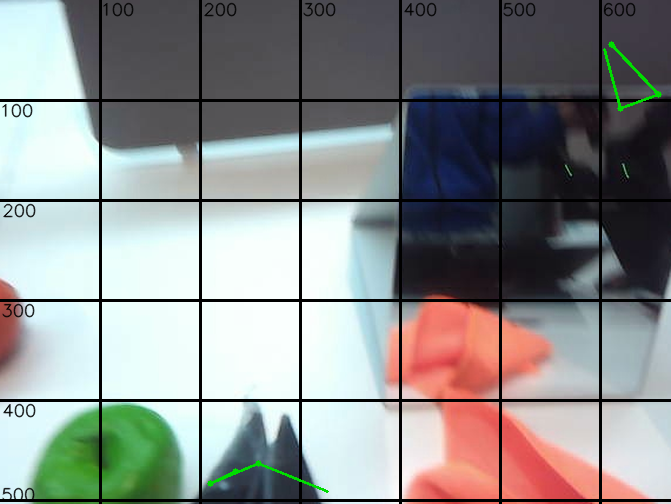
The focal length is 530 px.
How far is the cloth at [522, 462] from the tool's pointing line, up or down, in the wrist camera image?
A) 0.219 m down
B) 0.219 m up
A)
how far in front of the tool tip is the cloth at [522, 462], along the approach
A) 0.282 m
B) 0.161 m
B)
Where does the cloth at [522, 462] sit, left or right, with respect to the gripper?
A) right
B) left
A)
